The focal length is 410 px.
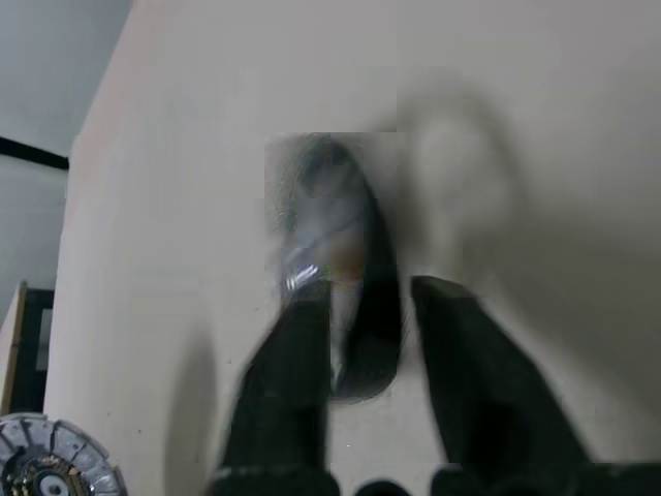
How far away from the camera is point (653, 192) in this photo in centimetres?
9.0

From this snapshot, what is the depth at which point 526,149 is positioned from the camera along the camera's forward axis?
0.108m

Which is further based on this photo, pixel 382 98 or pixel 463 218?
pixel 382 98

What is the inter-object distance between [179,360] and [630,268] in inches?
9.45

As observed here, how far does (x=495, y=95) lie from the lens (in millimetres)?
115

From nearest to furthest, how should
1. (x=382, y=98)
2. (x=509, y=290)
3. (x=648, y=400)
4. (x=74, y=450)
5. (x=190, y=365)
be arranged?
(x=648, y=400), (x=509, y=290), (x=382, y=98), (x=74, y=450), (x=190, y=365)

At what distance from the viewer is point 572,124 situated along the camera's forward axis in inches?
4.05

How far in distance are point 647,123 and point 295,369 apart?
9.7 cm

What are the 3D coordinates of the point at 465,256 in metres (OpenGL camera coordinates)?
(0.040, -0.003, -0.116)

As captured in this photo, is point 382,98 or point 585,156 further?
point 382,98

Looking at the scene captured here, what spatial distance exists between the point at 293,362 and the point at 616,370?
7.5 cm

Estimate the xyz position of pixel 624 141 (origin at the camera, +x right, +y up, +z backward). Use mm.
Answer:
(71, 25, -95)

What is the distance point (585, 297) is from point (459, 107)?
2.55 inches

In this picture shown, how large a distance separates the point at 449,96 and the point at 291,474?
115mm

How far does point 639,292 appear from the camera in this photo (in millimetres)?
90

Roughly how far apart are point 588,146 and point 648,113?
0.043 feet

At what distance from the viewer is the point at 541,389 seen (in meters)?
0.065

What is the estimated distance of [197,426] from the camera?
22.8cm

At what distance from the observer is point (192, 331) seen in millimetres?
246

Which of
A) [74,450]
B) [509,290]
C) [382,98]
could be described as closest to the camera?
[509,290]

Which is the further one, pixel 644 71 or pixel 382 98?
pixel 382 98

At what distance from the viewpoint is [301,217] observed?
5.02 inches

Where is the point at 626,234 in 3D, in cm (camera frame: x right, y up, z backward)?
(7.0, 0.3, -9.3)
